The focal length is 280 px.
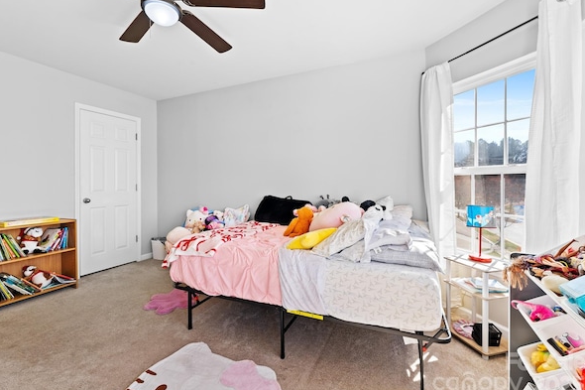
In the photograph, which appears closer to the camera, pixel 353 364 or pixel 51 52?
pixel 353 364

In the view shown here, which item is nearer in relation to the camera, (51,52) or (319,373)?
(319,373)

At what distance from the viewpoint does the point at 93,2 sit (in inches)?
83.8

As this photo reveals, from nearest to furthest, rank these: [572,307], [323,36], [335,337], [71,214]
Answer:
[572,307] → [335,337] → [323,36] → [71,214]

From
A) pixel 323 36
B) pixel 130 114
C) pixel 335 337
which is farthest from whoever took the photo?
pixel 130 114

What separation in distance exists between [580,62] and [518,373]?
1.70 meters

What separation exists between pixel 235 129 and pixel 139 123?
159 centimetres

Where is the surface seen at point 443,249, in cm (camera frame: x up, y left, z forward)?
(-51, -141, 258)

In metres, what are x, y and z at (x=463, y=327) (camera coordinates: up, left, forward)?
(-1.02, -1.32, 2.12)

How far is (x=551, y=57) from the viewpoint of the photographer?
1670 millimetres

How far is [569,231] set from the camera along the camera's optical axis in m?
1.59

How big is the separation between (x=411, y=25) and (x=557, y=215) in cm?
190

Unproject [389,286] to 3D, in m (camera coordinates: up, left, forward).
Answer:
(-0.53, -0.56, 1.59)

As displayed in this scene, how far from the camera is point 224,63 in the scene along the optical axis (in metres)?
3.21

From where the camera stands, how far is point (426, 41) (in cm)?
276

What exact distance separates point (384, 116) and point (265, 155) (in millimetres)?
1589

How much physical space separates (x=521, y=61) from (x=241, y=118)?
3046 millimetres

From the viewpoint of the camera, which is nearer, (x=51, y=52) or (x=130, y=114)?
(x=51, y=52)

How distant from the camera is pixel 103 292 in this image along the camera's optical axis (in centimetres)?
306

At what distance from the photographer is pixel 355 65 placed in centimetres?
323

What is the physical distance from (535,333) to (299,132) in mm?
2945

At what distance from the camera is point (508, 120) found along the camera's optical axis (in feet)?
7.31

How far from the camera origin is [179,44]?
275 cm
